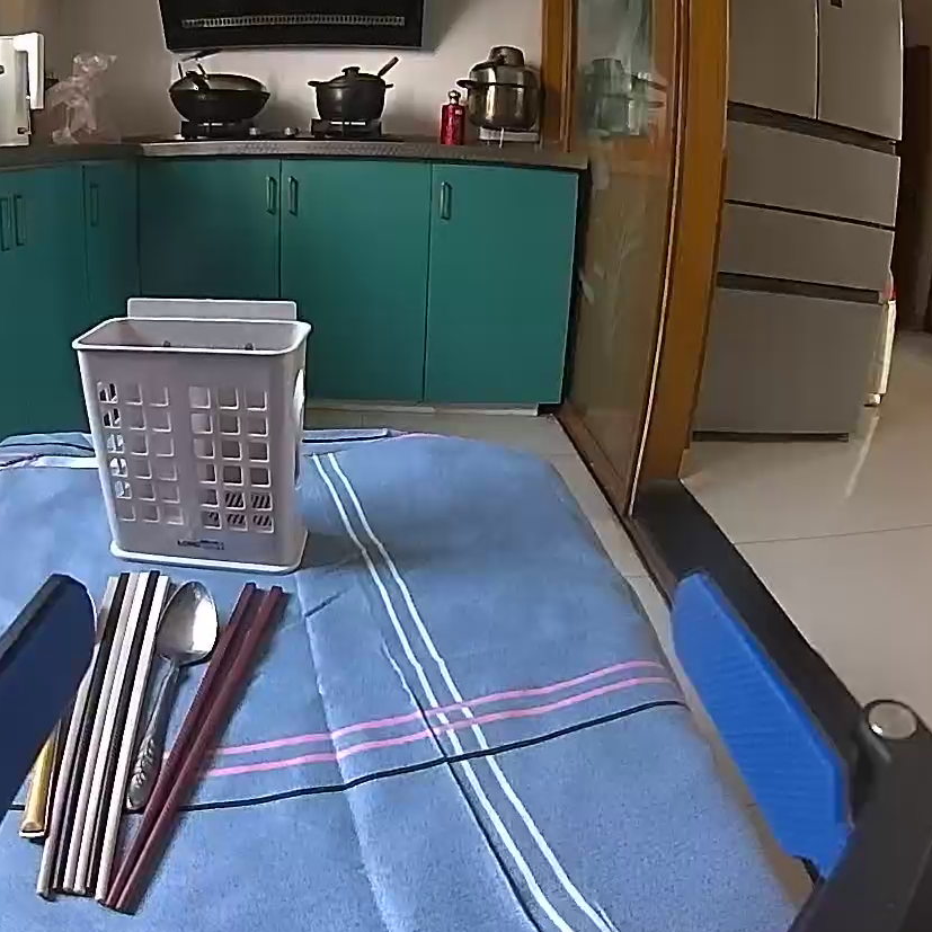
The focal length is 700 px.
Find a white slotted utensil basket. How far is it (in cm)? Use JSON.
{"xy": [192, 388], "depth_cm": 40.5}
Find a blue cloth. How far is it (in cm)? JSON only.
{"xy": [380, 861], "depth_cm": 24.0}
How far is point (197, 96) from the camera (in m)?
1.909
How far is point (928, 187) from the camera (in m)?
3.493
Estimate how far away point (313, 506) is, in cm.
52.9
